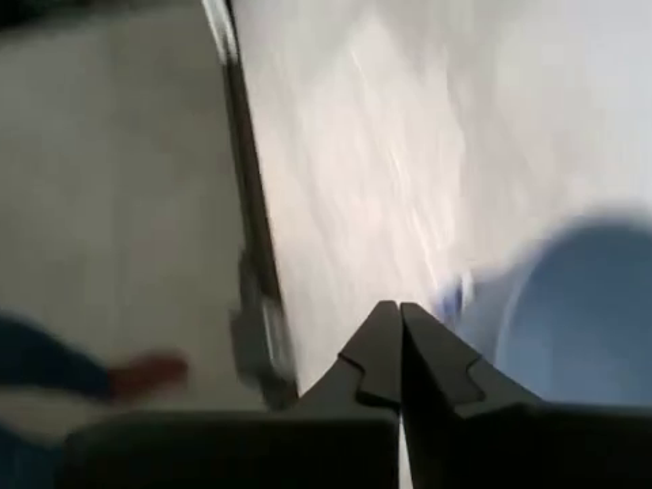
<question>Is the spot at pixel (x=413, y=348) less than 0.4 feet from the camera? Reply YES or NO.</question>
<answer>YES</answer>
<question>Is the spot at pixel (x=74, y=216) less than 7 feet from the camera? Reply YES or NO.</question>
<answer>YES</answer>
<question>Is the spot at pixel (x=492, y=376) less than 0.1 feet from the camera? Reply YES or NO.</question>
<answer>NO</answer>
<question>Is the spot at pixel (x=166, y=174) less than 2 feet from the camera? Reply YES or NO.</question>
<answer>NO</answer>
